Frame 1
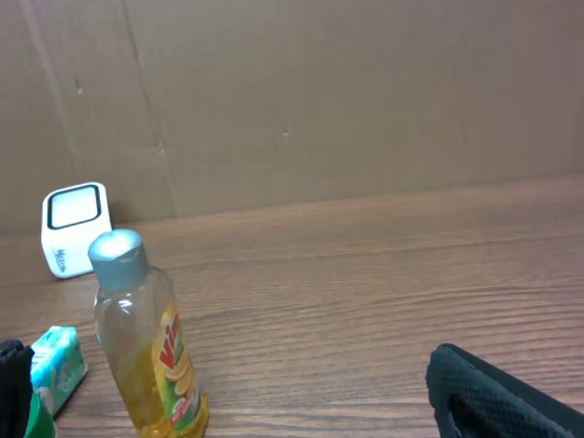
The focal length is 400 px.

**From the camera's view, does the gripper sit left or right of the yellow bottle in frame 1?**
right

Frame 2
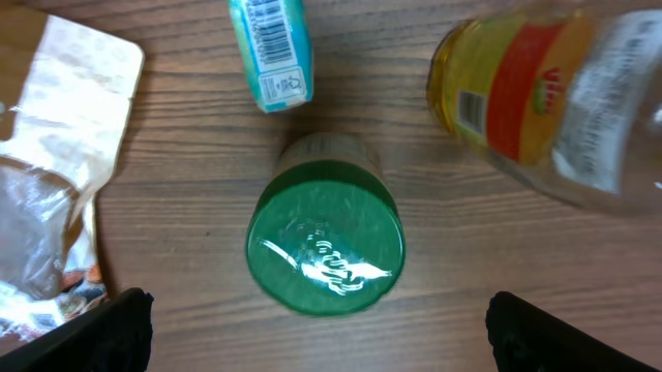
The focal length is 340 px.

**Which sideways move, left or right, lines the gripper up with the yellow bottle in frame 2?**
right

